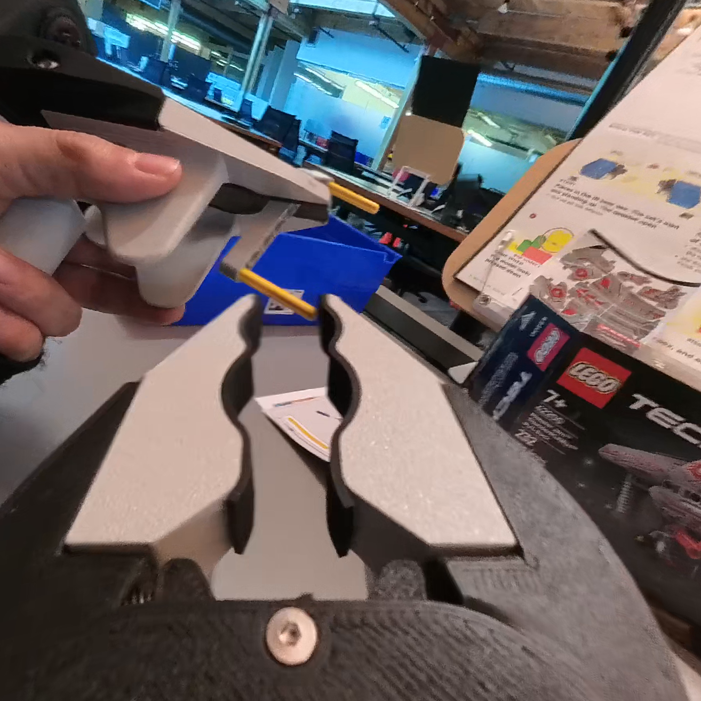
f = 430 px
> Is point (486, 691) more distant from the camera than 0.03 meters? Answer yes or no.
yes
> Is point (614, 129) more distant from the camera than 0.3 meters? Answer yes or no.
yes
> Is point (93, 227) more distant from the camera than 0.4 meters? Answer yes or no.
no
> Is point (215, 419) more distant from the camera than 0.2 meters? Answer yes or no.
no
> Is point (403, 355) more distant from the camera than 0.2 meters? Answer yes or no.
no
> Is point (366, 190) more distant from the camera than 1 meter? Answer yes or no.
yes
